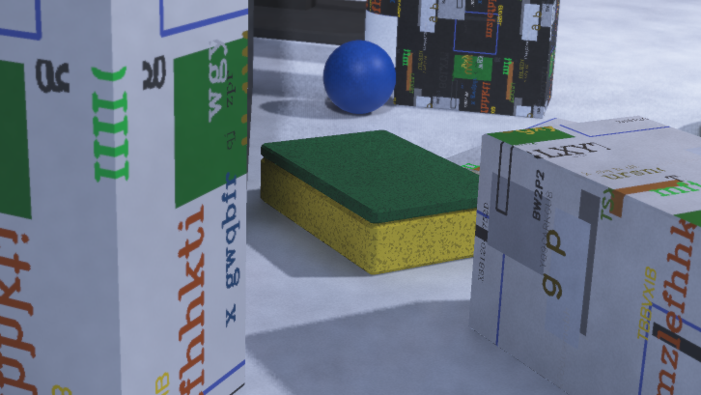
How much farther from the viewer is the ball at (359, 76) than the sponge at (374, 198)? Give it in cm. approx. 22.4 centimetres
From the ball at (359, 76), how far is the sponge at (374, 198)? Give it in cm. approx. 23.6 centimetres
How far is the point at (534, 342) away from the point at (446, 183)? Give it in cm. approx. 12.6 centimetres
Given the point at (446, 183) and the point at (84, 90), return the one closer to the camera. the point at (84, 90)
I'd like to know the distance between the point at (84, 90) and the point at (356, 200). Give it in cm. approx. 20.5 centimetres
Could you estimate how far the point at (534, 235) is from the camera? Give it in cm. approx. 40.8 centimetres
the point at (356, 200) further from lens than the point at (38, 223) yes
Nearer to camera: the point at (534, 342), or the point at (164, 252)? the point at (164, 252)
